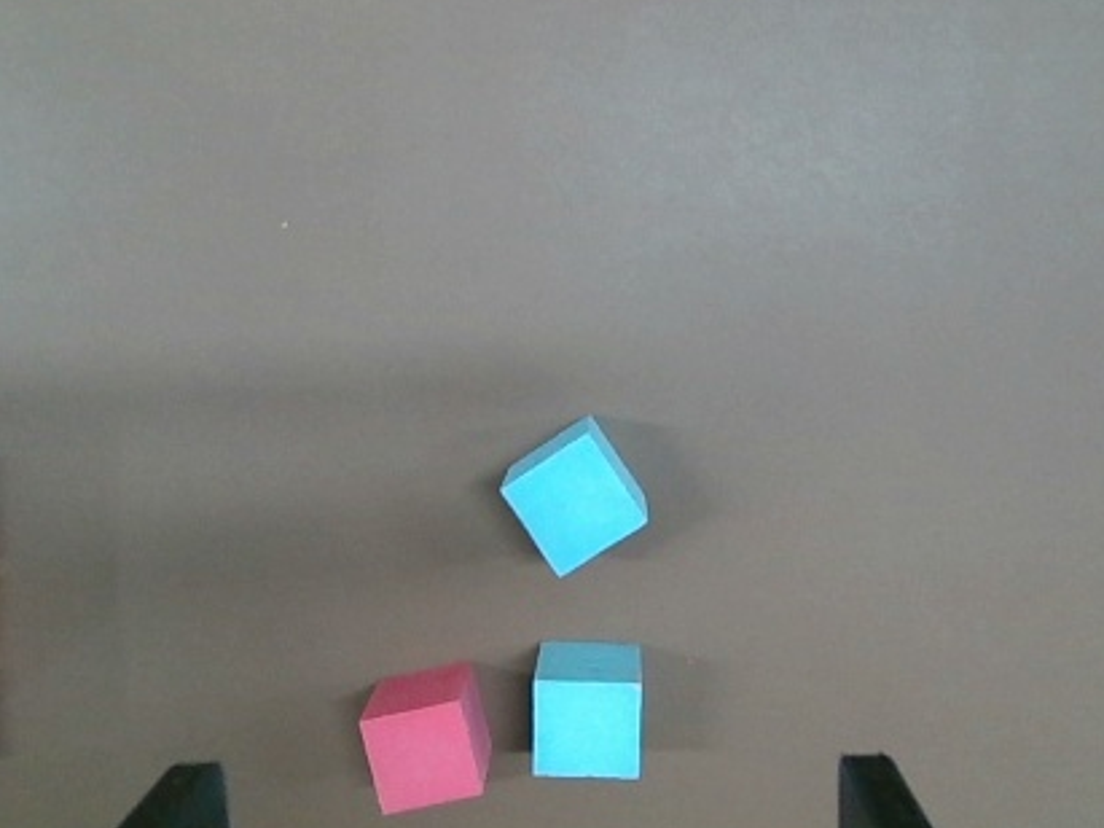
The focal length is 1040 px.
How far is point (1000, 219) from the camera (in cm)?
60.3
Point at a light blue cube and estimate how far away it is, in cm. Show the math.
Pixel: (589, 711)
Opposite edges: (588, 643), (588, 778)
Size in the image = 778 - 643 = 135 px
Physical size ≈ 7.7 cm
Distance from the camera = focal length · physical size / size in the image = 1040 · 7.7 / 135 = 59.3 cm
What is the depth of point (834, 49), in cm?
59.0
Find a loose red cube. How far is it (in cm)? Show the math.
Pixel: (425, 737)
Opposite edges: (412, 672), (440, 803)
Size in the image = √((440 - 412)² + (803 - 672)²) = 134 px
Physical size ≈ 7.8 cm
Distance from the camera = focal length · physical size / size in the image = 1040 · 7.8 / 134 = 60.5 cm
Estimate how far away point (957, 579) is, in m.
0.636
